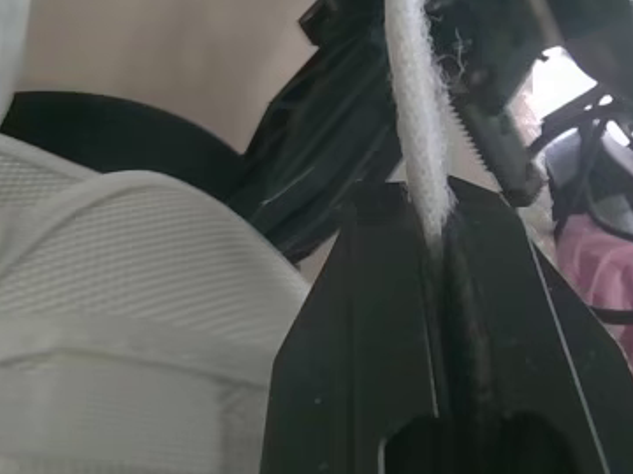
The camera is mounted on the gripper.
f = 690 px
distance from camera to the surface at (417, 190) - 3.1 inches
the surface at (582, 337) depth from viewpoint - 2.5 inches
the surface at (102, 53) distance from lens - 7.9 inches
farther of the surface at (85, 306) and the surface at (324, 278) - the surface at (85, 306)
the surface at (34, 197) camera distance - 4.7 inches
